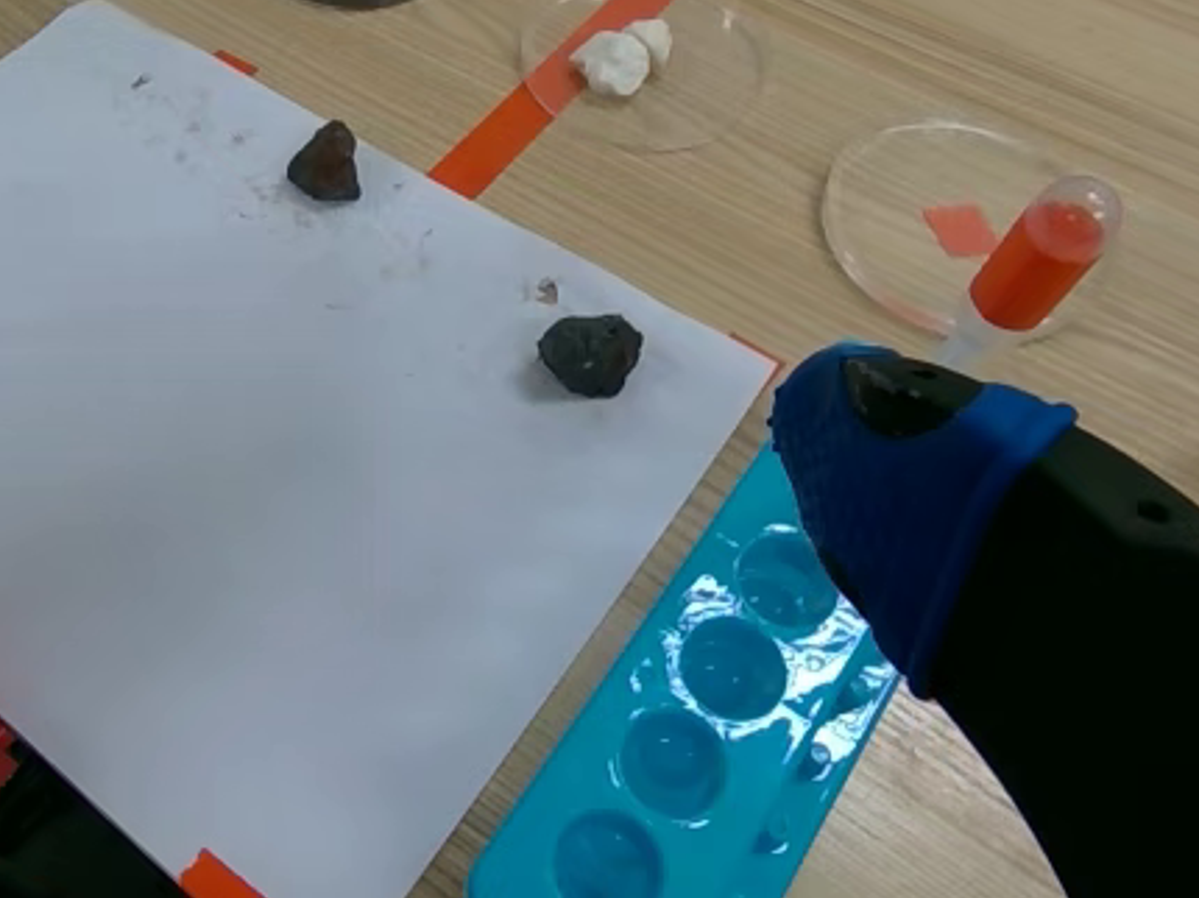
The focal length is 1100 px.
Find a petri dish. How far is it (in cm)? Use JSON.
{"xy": [712, 82], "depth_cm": 40.4}
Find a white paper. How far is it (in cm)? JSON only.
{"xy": [260, 522], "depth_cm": 30.8}
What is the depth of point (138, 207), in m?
0.37
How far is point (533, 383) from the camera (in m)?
0.33
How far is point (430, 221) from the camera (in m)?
0.37
